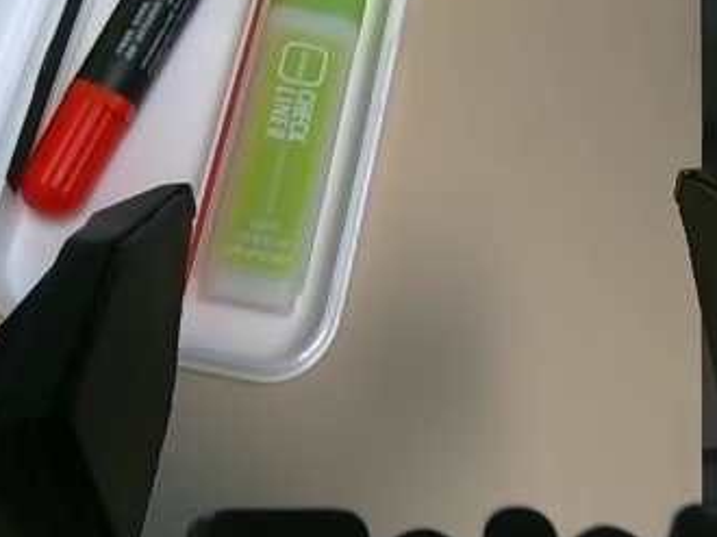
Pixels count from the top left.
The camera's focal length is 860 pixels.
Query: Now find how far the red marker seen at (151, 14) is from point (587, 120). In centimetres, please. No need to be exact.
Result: 12 cm.
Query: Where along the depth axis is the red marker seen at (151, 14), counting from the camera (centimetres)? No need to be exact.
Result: 22 cm.
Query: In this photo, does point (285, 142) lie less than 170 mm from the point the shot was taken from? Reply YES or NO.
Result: NO.
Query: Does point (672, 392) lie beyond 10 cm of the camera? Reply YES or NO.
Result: YES.
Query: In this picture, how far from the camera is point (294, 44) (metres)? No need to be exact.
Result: 0.22 m.
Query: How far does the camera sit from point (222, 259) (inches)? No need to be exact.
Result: 8 in.
